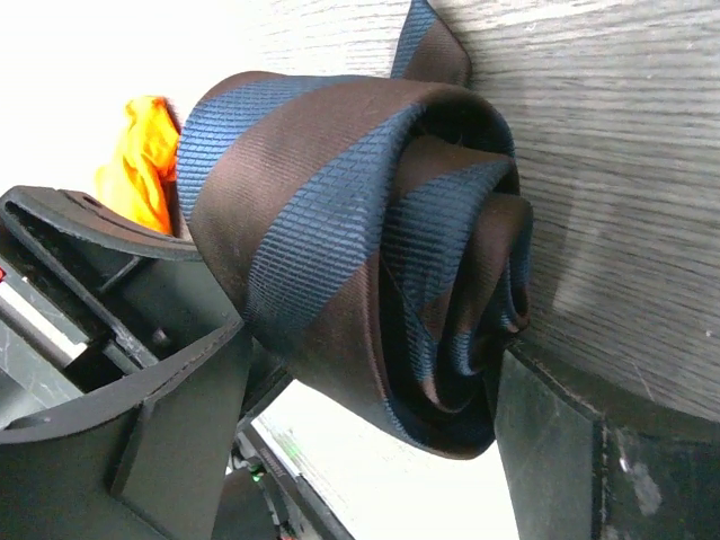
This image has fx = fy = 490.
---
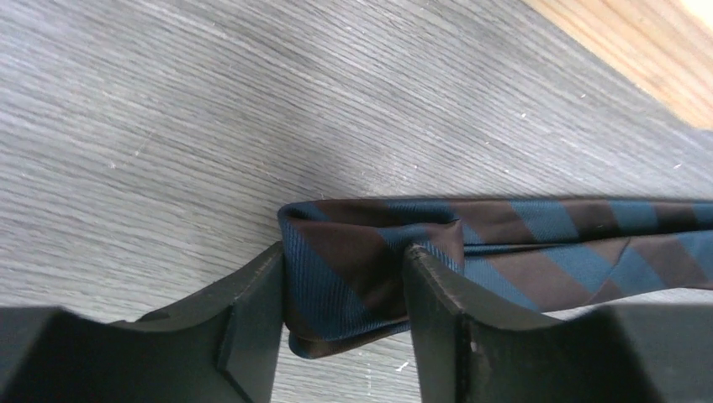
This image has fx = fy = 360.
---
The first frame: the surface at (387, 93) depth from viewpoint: 96 mm
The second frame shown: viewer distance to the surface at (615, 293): 190 mm
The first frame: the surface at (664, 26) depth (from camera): 92 mm
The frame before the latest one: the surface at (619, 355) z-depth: 116 mm
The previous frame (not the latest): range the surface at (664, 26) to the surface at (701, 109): 18 mm
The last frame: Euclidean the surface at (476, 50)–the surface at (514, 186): 65 mm
